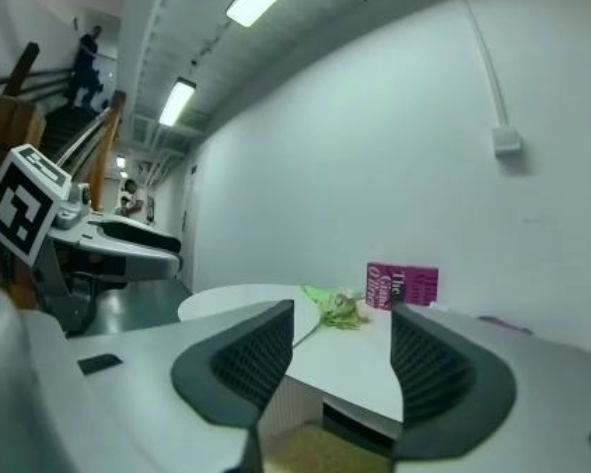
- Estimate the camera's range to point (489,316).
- 476 millimeters
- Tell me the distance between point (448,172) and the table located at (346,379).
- 700 millimeters
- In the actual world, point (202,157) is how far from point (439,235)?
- 3180 millimeters
